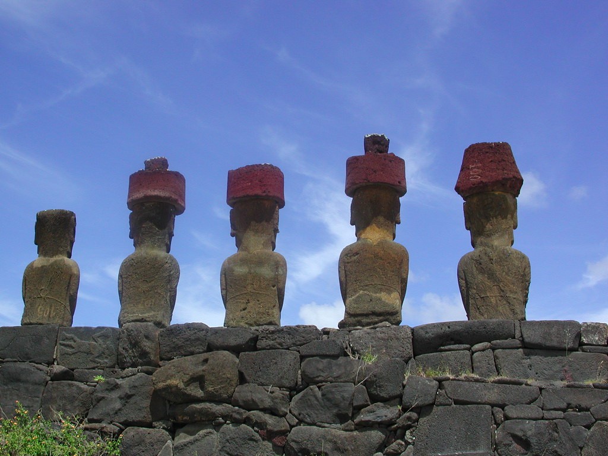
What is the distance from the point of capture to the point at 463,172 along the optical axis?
938 centimetres

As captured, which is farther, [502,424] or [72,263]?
[72,263]

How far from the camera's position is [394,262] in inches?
355

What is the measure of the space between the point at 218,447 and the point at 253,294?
60.9 inches

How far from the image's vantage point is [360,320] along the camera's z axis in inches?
346

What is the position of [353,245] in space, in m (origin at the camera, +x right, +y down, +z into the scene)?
(0.49, 0.17, 9.19)

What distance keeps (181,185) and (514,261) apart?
3.59m

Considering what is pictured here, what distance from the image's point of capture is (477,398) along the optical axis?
809 centimetres

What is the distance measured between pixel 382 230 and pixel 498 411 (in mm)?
2228

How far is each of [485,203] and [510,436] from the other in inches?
96.7

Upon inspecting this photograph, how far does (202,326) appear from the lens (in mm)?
8930

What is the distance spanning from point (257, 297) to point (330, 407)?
141 centimetres

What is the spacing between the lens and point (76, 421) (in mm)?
8820

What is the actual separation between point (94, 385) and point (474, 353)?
368 cm

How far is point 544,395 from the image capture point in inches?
317

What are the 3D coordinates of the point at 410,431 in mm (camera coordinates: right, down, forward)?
(936, 1792, 8125)

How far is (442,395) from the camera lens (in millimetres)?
8164

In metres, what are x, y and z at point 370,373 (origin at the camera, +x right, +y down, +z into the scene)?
(0.60, 1.31, 8.37)

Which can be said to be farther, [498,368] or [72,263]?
[72,263]

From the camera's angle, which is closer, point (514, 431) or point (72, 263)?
point (514, 431)

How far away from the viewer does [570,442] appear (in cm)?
784
